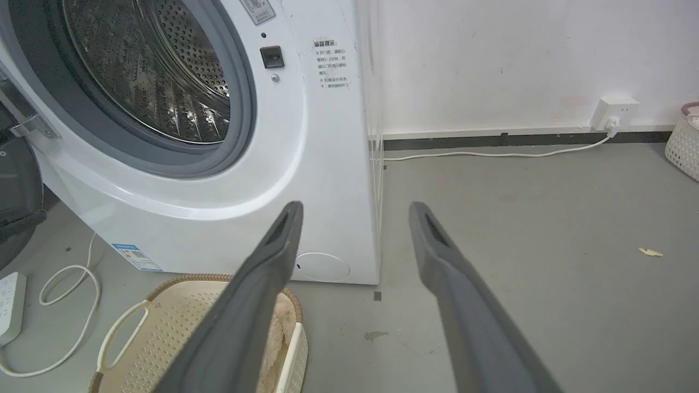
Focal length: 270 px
Tell me the distance from the viewpoint to the spot at 83,42.
Answer:
The spot at 83,42 sits about 40.1 cm away.
Please report the distance between the lens and the spot at 306,155.
Answer:
Estimated at 34.7 cm.
Can you tell if the wall socket seen at 614,109 is more than 50 cm away from the camera? Yes or no?
Answer:
Yes.
